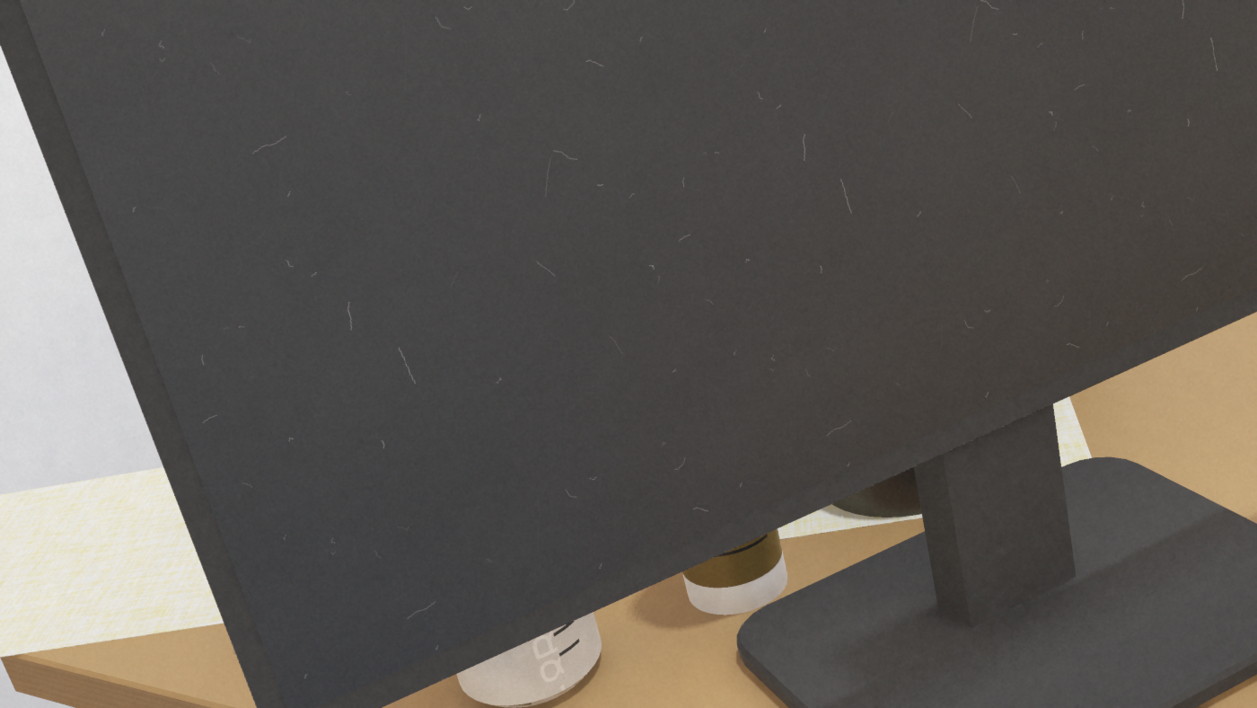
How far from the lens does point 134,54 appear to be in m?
0.47

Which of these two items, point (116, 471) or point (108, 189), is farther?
point (116, 471)

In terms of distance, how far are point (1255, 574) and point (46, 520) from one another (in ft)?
2.33

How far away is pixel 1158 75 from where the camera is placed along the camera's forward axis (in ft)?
2.07

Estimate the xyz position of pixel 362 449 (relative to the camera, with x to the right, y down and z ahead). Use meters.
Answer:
(-0.088, 0.032, 0.538)

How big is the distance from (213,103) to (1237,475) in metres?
0.51

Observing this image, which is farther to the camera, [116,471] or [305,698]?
[116,471]

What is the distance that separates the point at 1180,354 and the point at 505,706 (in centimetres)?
41.9

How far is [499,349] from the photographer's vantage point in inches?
21.58

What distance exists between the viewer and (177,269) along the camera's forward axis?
1.626 feet

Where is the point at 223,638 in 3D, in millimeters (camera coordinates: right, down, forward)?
(-209, 146, 840)

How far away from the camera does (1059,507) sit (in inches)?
27.11

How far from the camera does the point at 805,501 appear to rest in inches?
24.43

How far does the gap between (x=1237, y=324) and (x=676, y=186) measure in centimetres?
47.1

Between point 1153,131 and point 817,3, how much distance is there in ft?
0.54

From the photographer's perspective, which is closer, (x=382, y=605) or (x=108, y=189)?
(x=108, y=189)

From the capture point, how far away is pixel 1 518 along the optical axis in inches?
40.79

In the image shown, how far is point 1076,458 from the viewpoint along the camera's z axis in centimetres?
81.1

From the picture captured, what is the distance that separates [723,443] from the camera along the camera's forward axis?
1.957 feet

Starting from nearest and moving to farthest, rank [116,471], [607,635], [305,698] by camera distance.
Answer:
[305,698] → [607,635] → [116,471]

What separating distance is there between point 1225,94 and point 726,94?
8.81 inches

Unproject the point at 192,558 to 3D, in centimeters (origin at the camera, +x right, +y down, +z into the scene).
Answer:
(-24.8, 11.6, 92.8)

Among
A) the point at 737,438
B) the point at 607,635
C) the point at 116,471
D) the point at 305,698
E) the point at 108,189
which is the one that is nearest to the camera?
the point at 108,189
